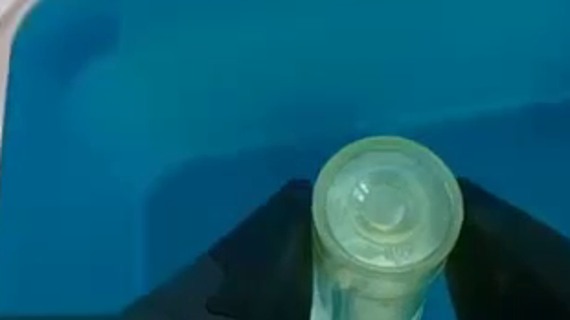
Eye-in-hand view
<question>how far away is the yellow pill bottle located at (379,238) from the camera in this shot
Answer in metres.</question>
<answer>0.088 metres, roughly.</answer>
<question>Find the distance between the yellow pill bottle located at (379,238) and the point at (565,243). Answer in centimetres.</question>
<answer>That's roughly 2.6 centimetres.</answer>
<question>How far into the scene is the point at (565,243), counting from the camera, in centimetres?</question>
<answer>Somewhere near 7.7 centimetres.</answer>
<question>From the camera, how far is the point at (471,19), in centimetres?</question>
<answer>About 14.6 centimetres.</answer>
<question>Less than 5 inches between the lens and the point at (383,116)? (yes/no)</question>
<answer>No</answer>
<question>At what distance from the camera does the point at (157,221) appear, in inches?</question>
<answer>The point at (157,221) sits about 6.4 inches away.</answer>
